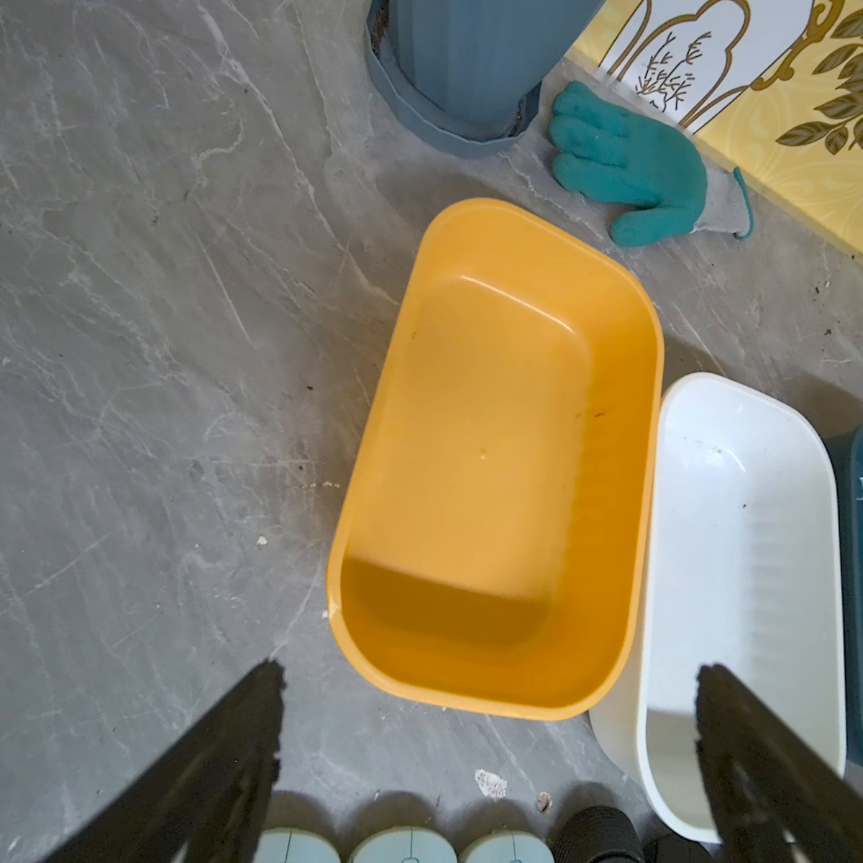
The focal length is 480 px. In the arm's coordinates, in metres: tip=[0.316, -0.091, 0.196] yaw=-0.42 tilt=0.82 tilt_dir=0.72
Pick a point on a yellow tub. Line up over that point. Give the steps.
Yellow tub: at (485, 555)
Where the gripper would land: (342, 604)
Error right in the image ~ 0.084 m
Error up in the image ~ 0.023 m
Image right, in the arm's axes = (cos(yaw), sin(yaw)) = (cos(-0.42), sin(-0.42)) = (0.913, -0.408)
Image up, in the arm's axes = (-sin(yaw), cos(yaw)) = (0.408, 0.913)
Move = error right * image right + error up * image up = 0.084 * (0.913, -0.408) + 0.023 * (0.408, 0.913) = (0.086, -0.013) m
New position = tip + move = (0.316, -0.091) + (0.086, -0.013) = (0.402, -0.104) m
Length of the move = sqrt(0.086**2 + (-0.013)**2) = 0.087 m
Lined up already (within 0.02 m)? 0.087 >= 0.02, so no
